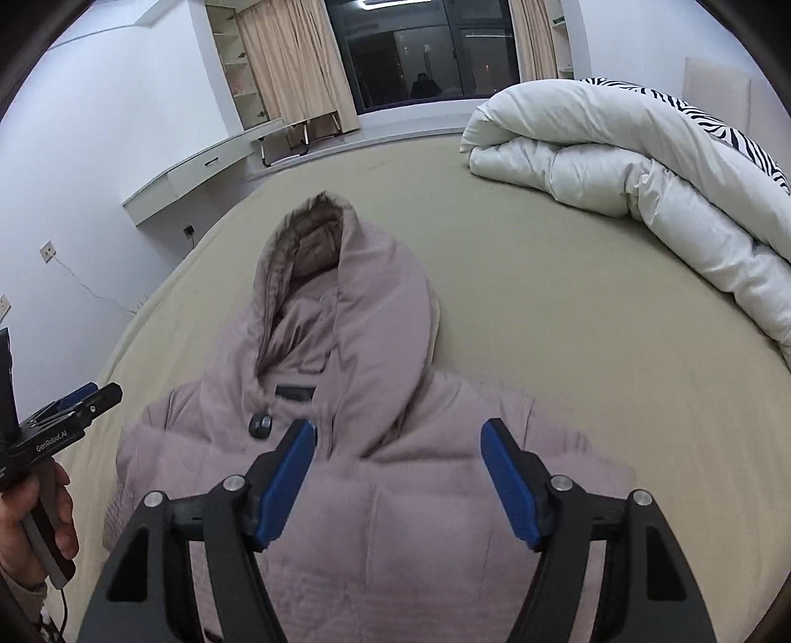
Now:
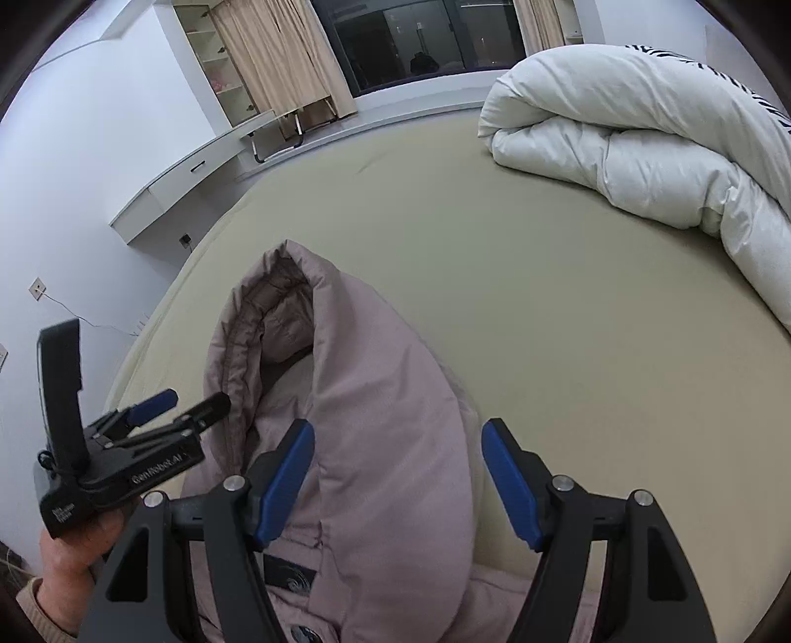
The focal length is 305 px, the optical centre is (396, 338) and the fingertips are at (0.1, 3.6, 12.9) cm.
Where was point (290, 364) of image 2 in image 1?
[310, 279]
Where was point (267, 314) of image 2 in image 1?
[302, 237]
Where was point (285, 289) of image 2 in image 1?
[318, 222]
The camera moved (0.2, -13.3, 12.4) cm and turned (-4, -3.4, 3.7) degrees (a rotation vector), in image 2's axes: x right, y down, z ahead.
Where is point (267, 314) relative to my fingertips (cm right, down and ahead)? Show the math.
Same point in image 1: (302, 237)
Lens distortion: too large to triangulate
Depth ≈ 25.1 cm
Right of the camera ≈ -11.4 cm
Down from the camera ≈ -2.1 cm
From the fingertips = (right, down, depth) - fingertips = (-11.4, -2.1, 25.1) - (0.1, 3.6, 12.9) = (-11.5, -5.7, 12.2) cm
Between the fingers? no
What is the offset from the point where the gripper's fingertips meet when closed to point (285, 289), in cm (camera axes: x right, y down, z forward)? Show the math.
Same point in image 1: (318, 222)
Lens distortion: too large to triangulate
Depth ≈ 24.8 cm
Right of the camera ≈ -9.6 cm
Down from the camera ≈ -4.2 cm
From the fingertips = (right, down, depth) - fingertips = (-9.6, -4.2, 24.8) - (0.1, 3.6, 12.9) = (-9.7, -7.8, 11.9) cm
Between the fingers? no
